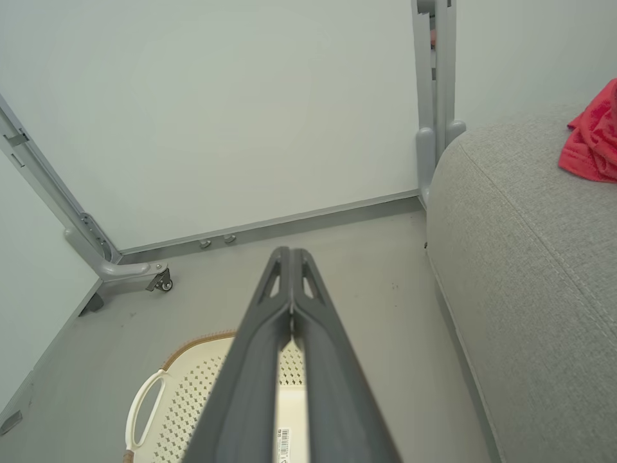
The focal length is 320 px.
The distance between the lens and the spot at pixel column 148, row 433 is 42.3 cm.
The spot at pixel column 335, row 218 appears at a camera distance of 93.9 cm.
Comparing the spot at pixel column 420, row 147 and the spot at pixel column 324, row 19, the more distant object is the spot at pixel column 420, row 147.
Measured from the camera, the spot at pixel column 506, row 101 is 69.5 cm away.
